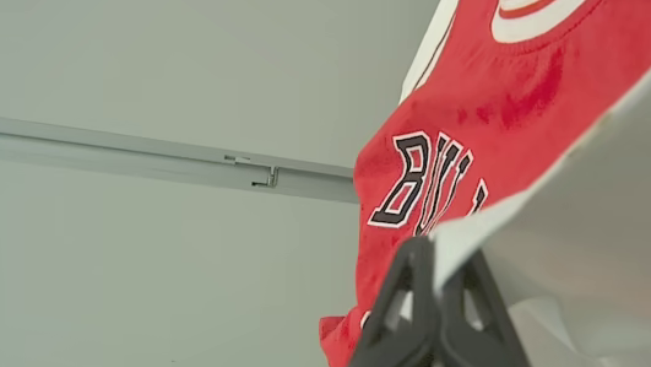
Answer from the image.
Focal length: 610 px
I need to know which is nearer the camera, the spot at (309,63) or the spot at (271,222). The spot at (309,63).
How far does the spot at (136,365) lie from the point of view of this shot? 116.1 cm.
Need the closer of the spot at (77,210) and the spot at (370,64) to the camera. The spot at (370,64).
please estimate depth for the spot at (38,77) 74.5 cm.
